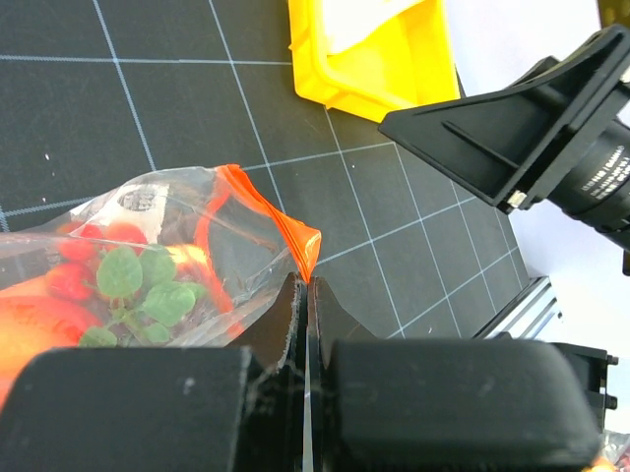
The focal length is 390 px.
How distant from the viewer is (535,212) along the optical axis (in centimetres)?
68.2

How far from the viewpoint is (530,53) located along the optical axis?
0.622 m

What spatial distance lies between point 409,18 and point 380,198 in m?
0.294

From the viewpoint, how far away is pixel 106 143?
0.949 feet

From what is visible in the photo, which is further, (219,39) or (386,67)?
(386,67)

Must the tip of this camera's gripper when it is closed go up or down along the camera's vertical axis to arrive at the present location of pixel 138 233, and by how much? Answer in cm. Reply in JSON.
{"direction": "up", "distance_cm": 2.1}

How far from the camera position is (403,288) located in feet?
1.518

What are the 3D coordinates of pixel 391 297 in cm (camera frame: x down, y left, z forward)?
(6.8, -8.7, 44.7)

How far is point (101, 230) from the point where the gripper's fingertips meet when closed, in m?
0.167

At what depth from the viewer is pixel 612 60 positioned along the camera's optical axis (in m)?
0.183

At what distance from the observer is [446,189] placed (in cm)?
56.6

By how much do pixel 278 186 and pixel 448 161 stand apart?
7.60 inches

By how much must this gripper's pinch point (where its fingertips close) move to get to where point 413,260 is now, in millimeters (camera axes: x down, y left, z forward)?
(9, -126, 336)

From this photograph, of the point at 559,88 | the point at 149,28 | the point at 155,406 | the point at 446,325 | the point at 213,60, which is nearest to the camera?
the point at 155,406

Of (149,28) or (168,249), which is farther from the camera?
(149,28)

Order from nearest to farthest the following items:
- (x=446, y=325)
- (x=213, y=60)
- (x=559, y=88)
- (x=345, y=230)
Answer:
(x=559, y=88), (x=213, y=60), (x=345, y=230), (x=446, y=325)

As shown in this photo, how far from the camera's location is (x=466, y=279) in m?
0.550

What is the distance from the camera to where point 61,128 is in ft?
0.895

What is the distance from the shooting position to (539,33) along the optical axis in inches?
23.83

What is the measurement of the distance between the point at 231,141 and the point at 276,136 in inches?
2.02

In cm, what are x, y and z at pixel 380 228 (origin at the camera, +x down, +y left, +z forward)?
(-1.1, -7.6, 45.9)

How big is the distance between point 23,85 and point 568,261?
786 mm

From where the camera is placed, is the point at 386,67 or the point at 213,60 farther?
the point at 386,67

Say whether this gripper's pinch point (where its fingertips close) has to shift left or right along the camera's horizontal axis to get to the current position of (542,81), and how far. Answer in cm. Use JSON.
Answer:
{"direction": "right", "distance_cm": 12.0}

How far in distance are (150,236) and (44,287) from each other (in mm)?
68

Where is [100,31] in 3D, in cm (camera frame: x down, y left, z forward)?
(-16.4, 17.1, 30.4)

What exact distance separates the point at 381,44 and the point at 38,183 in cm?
45.2
